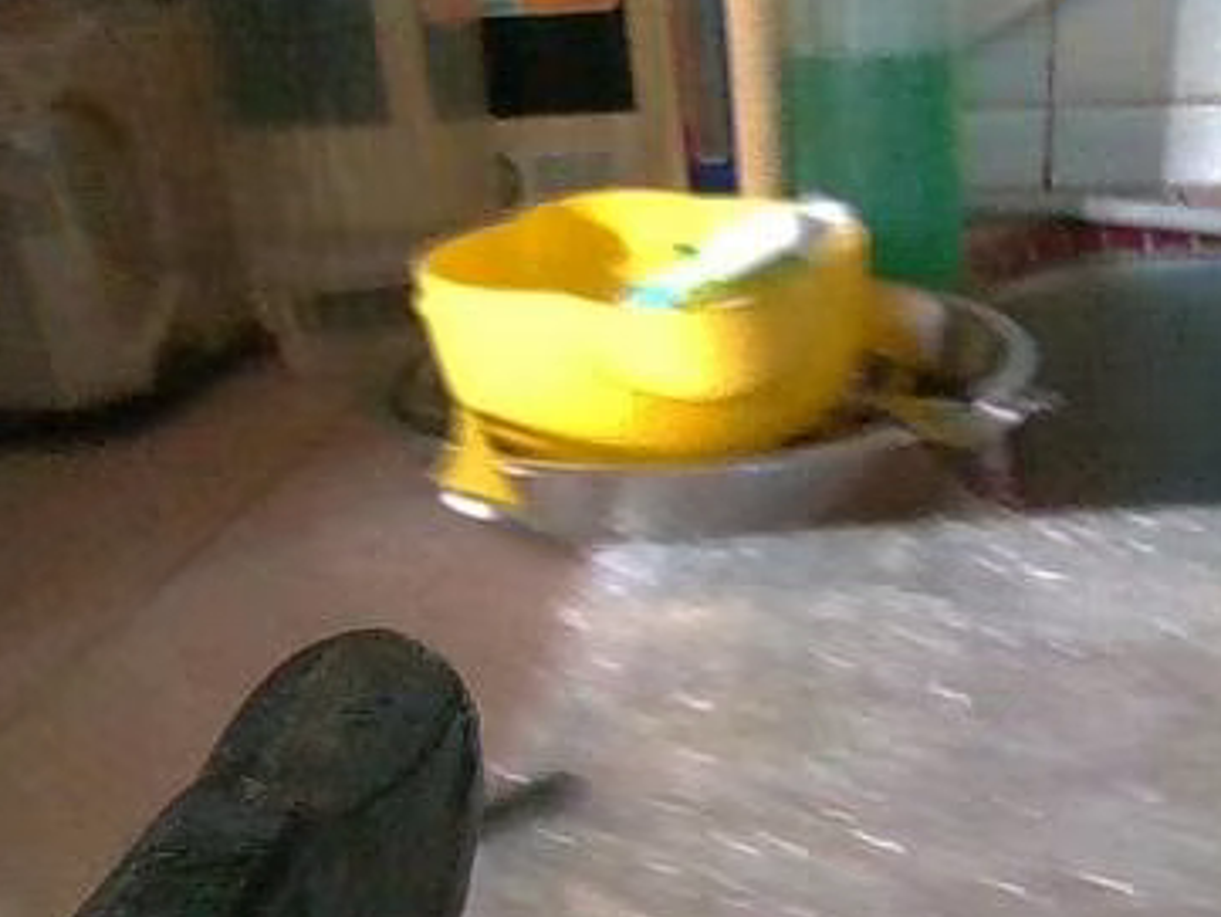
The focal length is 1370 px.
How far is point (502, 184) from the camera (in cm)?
45.4
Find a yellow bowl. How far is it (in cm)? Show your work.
Pixel: (573, 370)
Opposite edges: (424, 324), (864, 324)
Span in the image = 864 - 424 = 440 px
Actual span: about 9.9 cm
Distance = focal length * actual span / span in the image = 1370 * 9.9 / 440 = 30.8 cm
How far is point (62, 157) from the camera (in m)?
0.35
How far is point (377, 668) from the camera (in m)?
0.09
